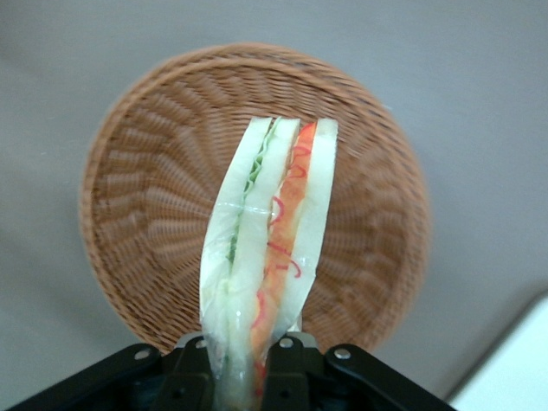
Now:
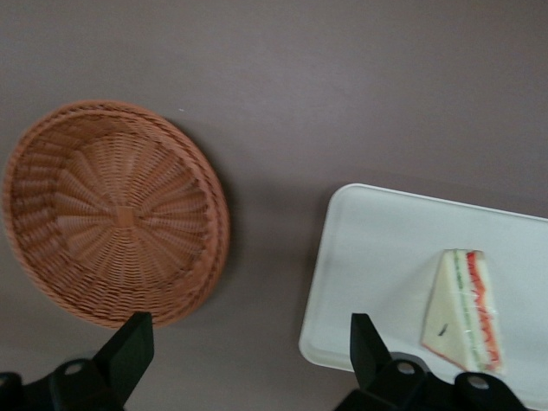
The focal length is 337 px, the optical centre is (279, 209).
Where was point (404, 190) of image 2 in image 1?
out of view
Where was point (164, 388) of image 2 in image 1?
out of view
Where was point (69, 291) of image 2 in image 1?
[134, 294]
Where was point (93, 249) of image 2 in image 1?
[180, 246]
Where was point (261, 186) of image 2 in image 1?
[448, 248]
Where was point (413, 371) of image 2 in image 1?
on the gripper
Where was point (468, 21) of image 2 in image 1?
out of view
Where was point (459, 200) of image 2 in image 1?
out of view
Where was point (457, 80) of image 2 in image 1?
out of view
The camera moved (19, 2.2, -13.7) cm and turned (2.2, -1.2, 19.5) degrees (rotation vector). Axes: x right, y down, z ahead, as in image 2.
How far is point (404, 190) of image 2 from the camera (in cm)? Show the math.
In image 1: out of view, so can't triangulate
Depth ~ 42.4 cm
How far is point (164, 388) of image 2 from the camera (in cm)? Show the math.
In image 1: out of view, so can't triangulate
Depth ~ 52.4 cm
